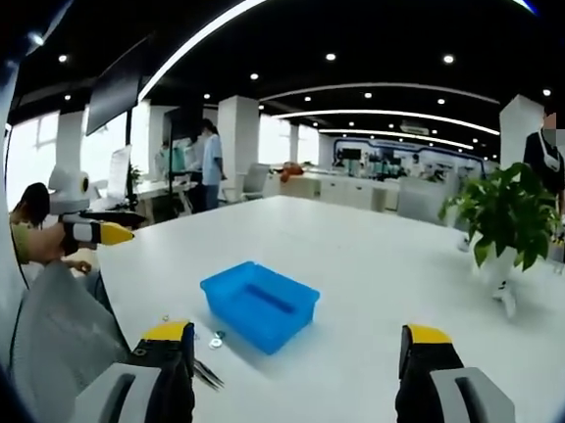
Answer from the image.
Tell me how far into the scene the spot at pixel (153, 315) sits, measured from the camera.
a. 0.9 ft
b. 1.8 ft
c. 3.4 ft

a

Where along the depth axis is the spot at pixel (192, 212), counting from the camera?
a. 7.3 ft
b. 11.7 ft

a

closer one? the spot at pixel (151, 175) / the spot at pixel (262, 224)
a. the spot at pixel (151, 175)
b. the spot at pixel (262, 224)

b

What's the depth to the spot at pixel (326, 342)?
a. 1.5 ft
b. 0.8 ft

b

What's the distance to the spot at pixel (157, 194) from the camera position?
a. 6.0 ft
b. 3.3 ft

a

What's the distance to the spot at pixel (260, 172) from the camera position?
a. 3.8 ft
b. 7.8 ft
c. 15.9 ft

b

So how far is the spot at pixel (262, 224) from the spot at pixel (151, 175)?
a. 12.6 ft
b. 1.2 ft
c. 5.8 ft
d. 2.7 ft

a

